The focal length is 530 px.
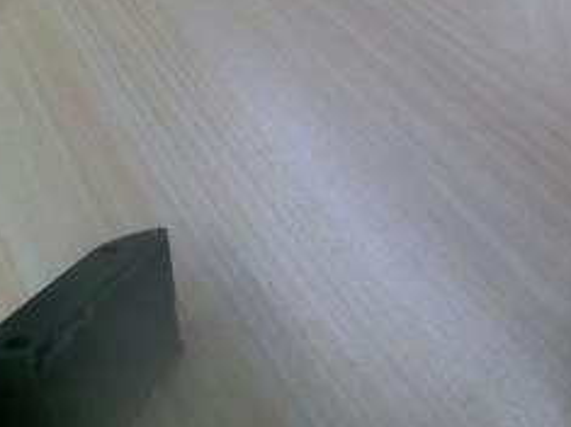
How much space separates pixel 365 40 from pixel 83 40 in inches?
2.93

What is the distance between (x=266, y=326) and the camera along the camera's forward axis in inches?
4.07

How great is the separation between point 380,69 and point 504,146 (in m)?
0.037

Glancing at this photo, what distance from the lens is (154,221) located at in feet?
0.388

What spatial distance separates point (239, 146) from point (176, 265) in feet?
0.102

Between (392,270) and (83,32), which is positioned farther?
(83,32)

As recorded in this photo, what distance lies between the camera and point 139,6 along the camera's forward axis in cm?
15.2

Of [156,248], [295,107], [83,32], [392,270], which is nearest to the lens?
[156,248]

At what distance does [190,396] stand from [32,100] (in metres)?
0.086

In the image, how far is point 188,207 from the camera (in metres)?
0.119

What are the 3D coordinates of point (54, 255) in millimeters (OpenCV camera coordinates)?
(-48, 9, 117)

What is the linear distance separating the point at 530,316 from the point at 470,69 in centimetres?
6.4

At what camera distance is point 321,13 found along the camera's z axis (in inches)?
5.61

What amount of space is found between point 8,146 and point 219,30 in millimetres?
59

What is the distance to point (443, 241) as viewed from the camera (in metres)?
0.106

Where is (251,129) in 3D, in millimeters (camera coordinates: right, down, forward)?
(-7, -20, 127)

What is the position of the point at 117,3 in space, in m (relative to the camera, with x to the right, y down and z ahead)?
(-0.045, -0.058, 0.154)

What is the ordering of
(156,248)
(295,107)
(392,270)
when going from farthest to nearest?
(295,107) > (392,270) > (156,248)

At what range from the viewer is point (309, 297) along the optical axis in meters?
0.105

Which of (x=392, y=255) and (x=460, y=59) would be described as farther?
(x=460, y=59)

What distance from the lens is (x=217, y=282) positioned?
109mm

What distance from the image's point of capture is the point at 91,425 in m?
0.067

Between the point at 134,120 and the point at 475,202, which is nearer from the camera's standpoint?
the point at 475,202
